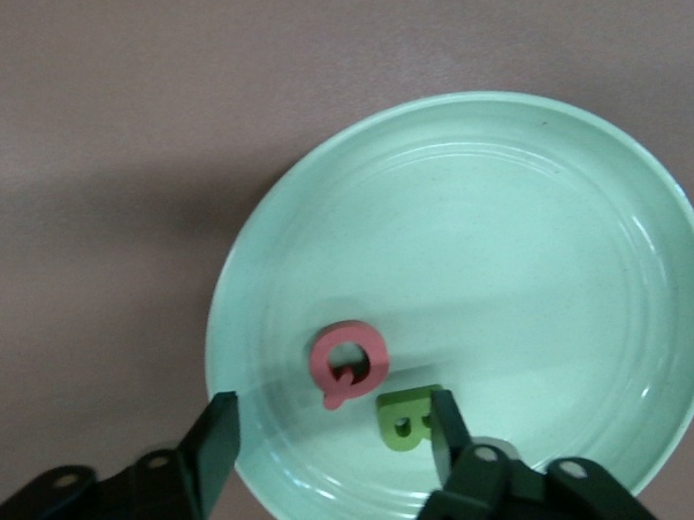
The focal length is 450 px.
[INFO] distance from fingertips to the plate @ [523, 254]: 0.10m
